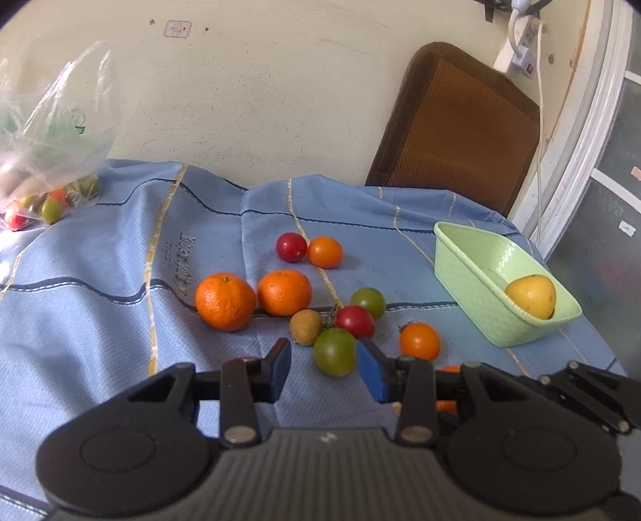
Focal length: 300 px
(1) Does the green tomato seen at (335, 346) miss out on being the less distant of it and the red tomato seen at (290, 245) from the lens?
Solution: no
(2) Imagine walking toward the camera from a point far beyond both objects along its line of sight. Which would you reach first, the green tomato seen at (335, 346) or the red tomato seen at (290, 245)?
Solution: the red tomato
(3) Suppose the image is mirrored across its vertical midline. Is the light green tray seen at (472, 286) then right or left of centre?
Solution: left
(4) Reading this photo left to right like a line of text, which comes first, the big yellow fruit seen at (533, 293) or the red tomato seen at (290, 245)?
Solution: the red tomato
